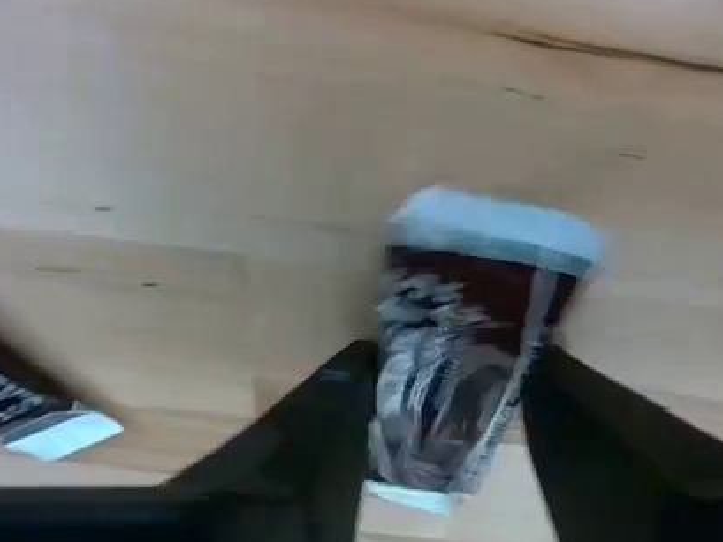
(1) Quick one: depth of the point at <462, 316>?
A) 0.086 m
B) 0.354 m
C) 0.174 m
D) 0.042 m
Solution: A)
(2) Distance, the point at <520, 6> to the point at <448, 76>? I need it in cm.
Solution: 1.2 cm
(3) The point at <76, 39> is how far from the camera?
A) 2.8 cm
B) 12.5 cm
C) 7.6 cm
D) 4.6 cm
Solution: C)
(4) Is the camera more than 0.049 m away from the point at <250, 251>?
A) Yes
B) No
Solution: A)
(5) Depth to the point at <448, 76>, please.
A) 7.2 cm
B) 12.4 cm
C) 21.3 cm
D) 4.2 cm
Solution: A)
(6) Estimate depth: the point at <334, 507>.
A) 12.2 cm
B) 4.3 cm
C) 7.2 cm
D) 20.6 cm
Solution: C)
